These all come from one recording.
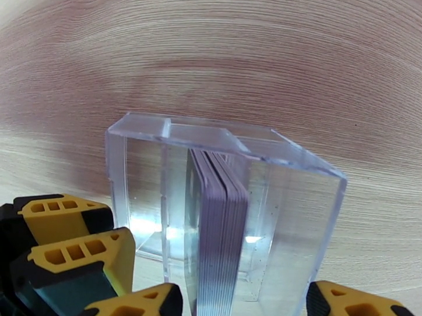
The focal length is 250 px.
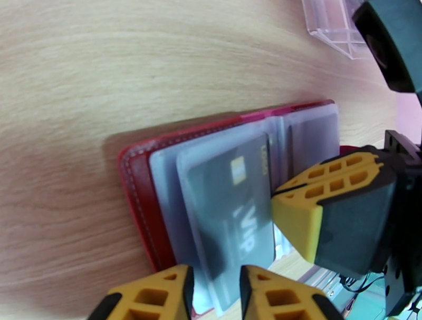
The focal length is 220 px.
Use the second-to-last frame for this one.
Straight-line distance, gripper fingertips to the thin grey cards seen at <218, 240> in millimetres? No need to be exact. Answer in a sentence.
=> The distance separating the thin grey cards seen at <218, 240> from the fingertips is 30 mm.
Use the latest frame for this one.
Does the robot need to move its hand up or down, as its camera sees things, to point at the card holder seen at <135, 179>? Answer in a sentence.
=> Pointing the TCP at the card holder seen at <135, 179> means moving it in the image up.
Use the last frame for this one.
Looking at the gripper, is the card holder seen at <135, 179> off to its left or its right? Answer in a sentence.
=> The card holder seen at <135, 179> lies to the gripper's left.
